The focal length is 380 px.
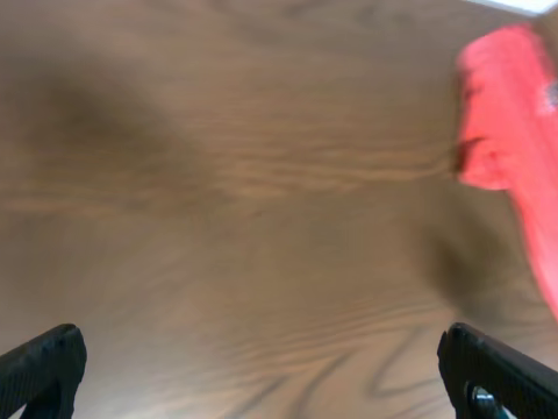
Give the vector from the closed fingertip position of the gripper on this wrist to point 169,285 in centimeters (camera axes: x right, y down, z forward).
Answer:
(-9.5, 3.5, 24.4)

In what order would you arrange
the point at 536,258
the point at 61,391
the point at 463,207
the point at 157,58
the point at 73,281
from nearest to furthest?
the point at 61,391, the point at 73,281, the point at 157,58, the point at 463,207, the point at 536,258

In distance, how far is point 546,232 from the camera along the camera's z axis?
2.133ft

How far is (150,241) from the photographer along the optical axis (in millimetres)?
341

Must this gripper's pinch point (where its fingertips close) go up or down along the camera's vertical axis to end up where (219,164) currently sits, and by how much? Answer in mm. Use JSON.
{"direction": "up", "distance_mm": 81}

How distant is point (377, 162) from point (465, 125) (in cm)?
22.3

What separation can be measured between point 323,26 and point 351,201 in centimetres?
25.5

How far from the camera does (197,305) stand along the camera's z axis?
0.347 m

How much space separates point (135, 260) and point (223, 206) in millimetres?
102

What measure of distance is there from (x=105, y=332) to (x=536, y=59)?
90.0 centimetres

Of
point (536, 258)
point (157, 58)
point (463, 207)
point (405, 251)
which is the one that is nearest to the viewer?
point (157, 58)

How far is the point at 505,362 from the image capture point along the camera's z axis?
0.074 meters

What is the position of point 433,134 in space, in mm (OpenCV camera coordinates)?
(232, -113, 579)

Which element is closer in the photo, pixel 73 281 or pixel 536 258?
pixel 73 281

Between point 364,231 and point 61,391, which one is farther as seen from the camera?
point 364,231

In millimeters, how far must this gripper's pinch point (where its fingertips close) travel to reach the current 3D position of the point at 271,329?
292

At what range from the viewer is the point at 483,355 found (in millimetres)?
80

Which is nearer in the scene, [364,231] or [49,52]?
[49,52]

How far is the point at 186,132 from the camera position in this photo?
1.270ft

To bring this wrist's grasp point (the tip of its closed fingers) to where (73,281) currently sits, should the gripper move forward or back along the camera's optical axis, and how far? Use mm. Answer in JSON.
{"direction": "forward", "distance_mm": 209}

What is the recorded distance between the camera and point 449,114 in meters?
0.612

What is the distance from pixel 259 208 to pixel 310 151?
10.5 centimetres

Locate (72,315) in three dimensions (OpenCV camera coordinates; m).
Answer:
(-0.167, 0.086, 0.297)

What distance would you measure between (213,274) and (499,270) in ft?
1.446

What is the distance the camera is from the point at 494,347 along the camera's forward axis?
7.9cm

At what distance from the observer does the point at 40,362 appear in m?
0.075

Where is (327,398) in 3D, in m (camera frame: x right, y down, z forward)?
(0.049, 0.192, 0.384)
